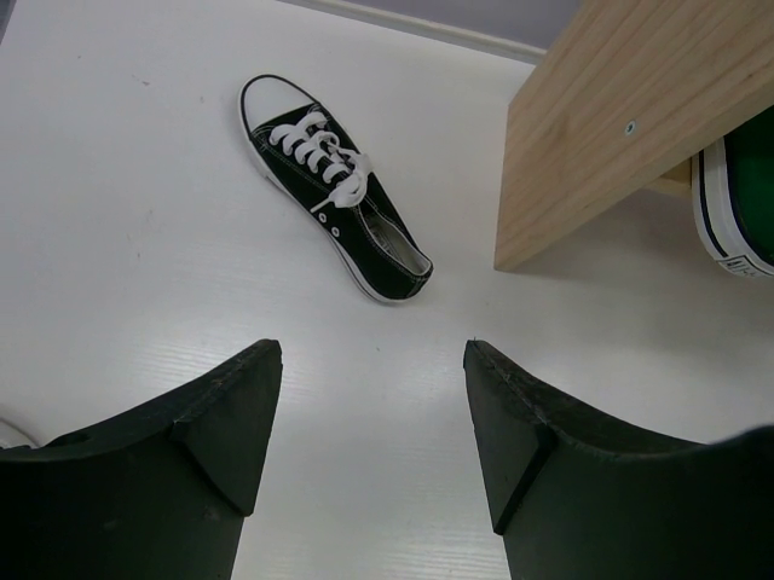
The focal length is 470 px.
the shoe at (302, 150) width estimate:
7.3cm
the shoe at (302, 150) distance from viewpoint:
39.6cm
